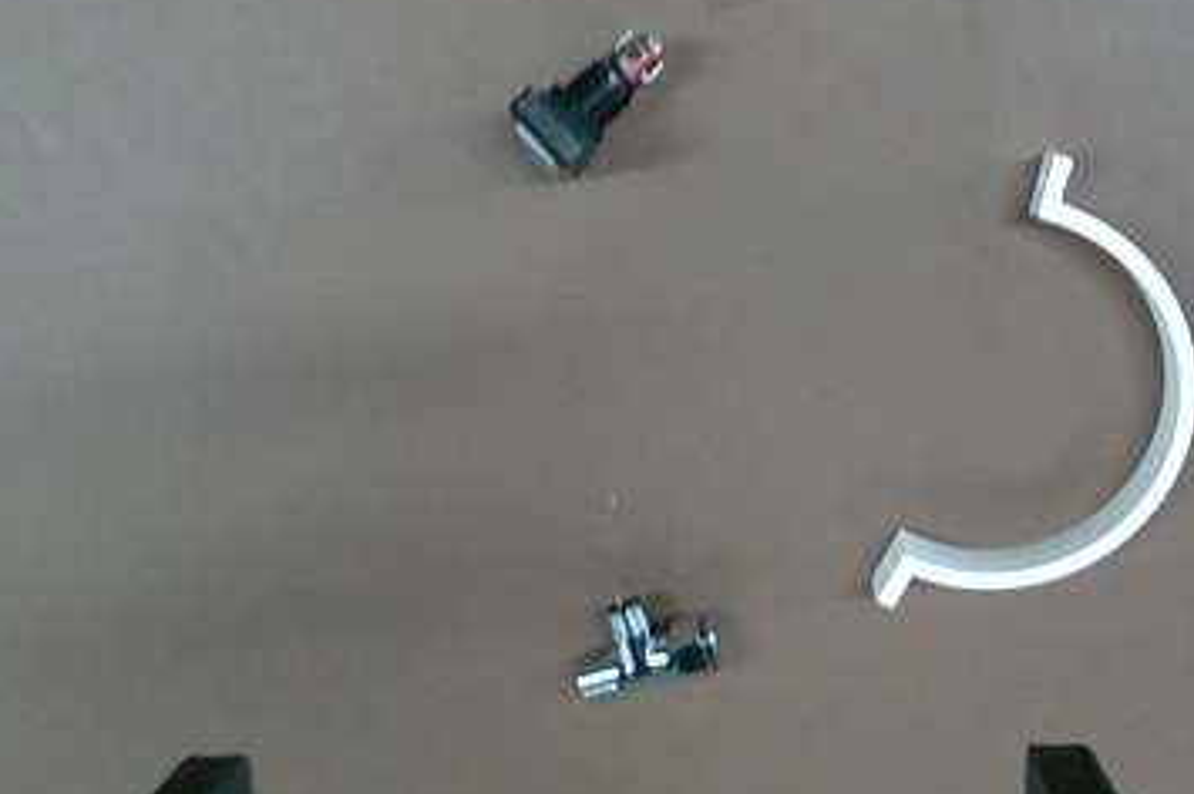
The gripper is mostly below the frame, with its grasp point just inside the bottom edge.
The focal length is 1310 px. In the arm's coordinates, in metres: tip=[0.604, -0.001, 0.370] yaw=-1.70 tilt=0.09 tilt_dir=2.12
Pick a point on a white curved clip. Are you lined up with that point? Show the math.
White curved clip: at (1074, 550)
Spot straight below the gripper: (772, 304)
Gap right in the picture ≈ 0.121 m
Gap up in the picture ≈ -0.099 m
Picture right, in the arm's axes = (cos(yaw), sin(yaw)) = (cos(-1.70), sin(-1.70)) = (-0.129, -0.992)
Picture up, in the arm's axes = (-sin(yaw), cos(yaw)) = (0.992, -0.129)
Move = gap right × picture right + gap up × picture up = 0.121 × (-0.129, -0.992) + (-0.099) × (0.992, -0.129) = (-0.114, -0.107) m
New position = tip + move = (0.604, -0.001) + (-0.114, -0.107) = (0.490, -0.108) m
Length of the move = √((-0.114)² + (-0.107)²) = 0.156 m
Lined up (within 0.02 m)? 0.156 ≥ 0.02, so no
